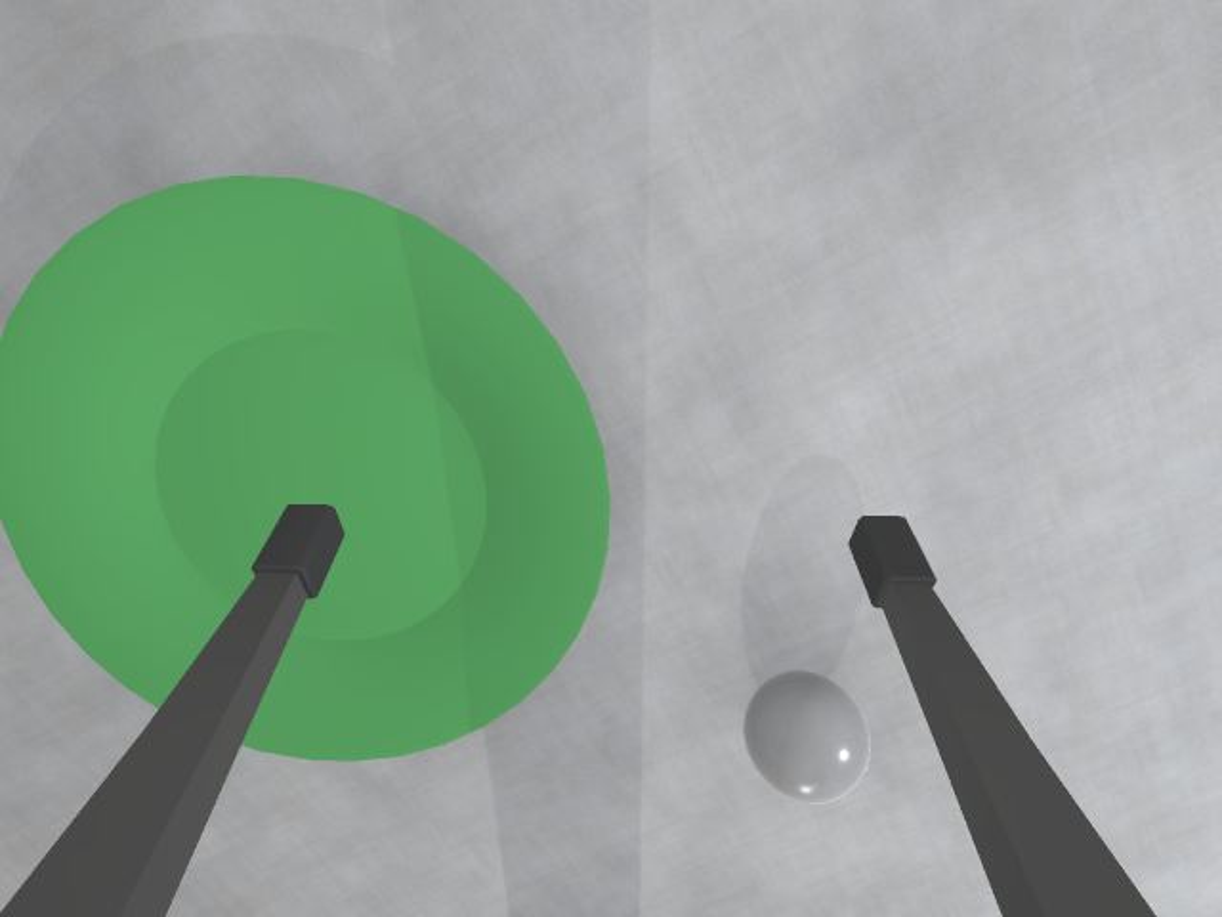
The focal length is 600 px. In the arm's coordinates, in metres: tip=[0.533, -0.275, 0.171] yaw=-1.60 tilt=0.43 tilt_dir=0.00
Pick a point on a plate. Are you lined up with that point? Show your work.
Plate: pixel (275, 400)
Spot straight below the gripper: (605, 416)
Error right in the picture ~ -0.107 m
Error up in the picture ~ 0.004 m
Picture right, in the arm's axes = (cos(yaw), sin(yaw)) = (cos(-1.60), sin(-1.60)) = (-0.029, -1.000)
Picture up, in the arm's axes = (-sin(yaw), cos(yaw)) = (1.000, -0.029)
Move = error right * picture right + error up * picture up = -0.107 * (-0.029, -1.000) + 0.004 * (1.000, -0.029) = (0.007, 0.107) m
Target = tip + move = (0.533, -0.275) + (0.007, 0.107) = (0.540, -0.168) m
Length of the move = sqrt(0.007**2 + 0.107**2) = 0.107 m
Lined up (within 0.02 m)? 0.107 >= 0.02, so no
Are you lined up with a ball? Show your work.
Ball: pixel (806, 736)
Spot straight below the gripper: (605, 416)
Error right in the picture ~ 0.068 m
Error up in the picture ~ -0.095 m
Picture right, in the arm's axes = (cos(yaw), sin(yaw)) = (cos(-1.60), sin(-1.60)) = (-0.029, -1.000)
Picture up, in the arm's axes = (-sin(yaw), cos(yaw)) = (1.000, -0.029)
Move = error right * picture right + error up * picture up = 0.068 * (-0.029, -1.000) + (-0.095) * (1.000, -0.029) = (-0.097, -0.065) m
Target = tip + move = (0.533, -0.275) + (-0.097, -0.065) = (0.436, -0.340) m
Length of the move = sqrt((-0.097)**2 + (-0.065)**2) = 0.117 m
Lined up (within 0.02 m)? 0.117 >= 0.02, so no
